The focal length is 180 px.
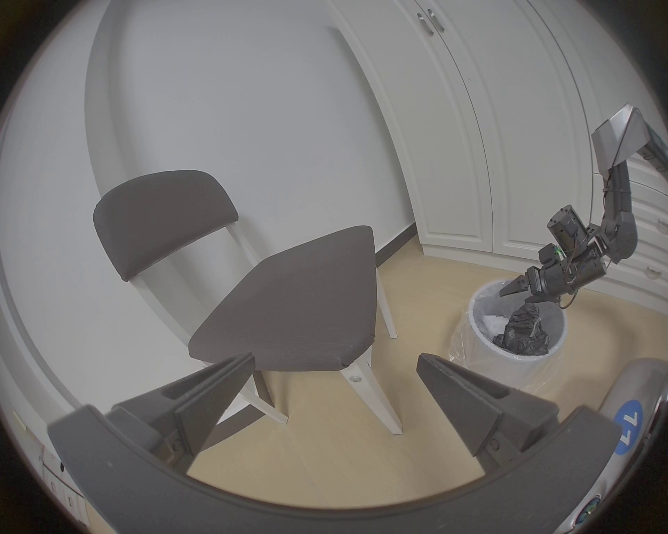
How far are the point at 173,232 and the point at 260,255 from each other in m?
0.406

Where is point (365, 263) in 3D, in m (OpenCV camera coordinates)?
(0.051, -0.008, 0.285)

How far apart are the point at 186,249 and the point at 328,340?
66.9 centimetres

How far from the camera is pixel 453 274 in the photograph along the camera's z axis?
77.1cm

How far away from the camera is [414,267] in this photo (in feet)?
3.121

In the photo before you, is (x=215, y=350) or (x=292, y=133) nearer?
(x=215, y=350)

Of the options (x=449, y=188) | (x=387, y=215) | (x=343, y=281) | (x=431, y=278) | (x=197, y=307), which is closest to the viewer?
(x=343, y=281)

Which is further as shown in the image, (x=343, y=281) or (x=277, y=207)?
(x=277, y=207)

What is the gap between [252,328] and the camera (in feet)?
0.805

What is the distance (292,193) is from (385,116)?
575 millimetres

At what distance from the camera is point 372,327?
0.180 meters

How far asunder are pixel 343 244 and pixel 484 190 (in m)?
0.642

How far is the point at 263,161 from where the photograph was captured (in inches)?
25.31

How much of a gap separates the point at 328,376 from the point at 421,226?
0.850 meters

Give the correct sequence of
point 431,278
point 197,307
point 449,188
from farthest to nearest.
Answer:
point 431,278 → point 449,188 → point 197,307

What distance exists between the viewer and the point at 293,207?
751mm

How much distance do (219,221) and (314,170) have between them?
50.8 centimetres

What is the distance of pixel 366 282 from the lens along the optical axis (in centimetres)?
24.0

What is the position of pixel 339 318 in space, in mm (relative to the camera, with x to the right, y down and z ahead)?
(7, 57, 195)

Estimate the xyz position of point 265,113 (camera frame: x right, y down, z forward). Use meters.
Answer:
(-0.292, -0.659, 0.590)

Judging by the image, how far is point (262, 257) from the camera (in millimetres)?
720

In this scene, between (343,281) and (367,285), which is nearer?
(367,285)

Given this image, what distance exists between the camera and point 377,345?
0.635 meters
